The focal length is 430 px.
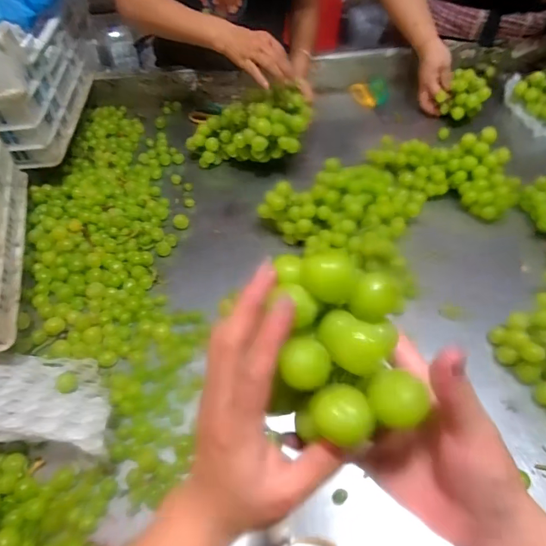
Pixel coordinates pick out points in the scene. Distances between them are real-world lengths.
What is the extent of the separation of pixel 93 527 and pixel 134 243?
42.6cm

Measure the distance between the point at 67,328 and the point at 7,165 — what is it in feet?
0.985

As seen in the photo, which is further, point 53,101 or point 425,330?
point 53,101

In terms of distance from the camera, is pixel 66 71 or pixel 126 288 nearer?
pixel 126 288

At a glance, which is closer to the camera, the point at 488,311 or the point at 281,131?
the point at 488,311

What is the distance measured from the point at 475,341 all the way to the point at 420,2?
735 mm

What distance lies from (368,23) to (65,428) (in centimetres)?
275.3

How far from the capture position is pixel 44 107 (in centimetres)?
77.5

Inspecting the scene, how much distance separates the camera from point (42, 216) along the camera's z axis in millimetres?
788

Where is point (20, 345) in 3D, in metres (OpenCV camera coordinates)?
(-0.383, 0.110, 0.651)

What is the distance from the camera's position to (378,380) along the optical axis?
212 millimetres

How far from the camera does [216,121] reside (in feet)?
2.796

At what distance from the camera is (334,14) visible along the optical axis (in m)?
2.237

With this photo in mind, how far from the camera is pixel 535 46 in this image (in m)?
1.001

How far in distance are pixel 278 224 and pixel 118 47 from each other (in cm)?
211.5

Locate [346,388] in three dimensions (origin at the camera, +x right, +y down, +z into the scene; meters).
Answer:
(0.037, 0.058, 0.217)

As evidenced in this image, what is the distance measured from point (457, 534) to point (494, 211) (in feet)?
2.264

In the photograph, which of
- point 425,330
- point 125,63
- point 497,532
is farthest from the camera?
point 125,63

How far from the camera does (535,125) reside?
89.9 cm

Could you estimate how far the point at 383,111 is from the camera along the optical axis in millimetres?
1090

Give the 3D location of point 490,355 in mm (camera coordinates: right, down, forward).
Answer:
(311, 119, 614)

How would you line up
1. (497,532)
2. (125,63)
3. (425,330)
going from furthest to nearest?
(125,63)
(425,330)
(497,532)

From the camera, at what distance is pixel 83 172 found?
0.869m
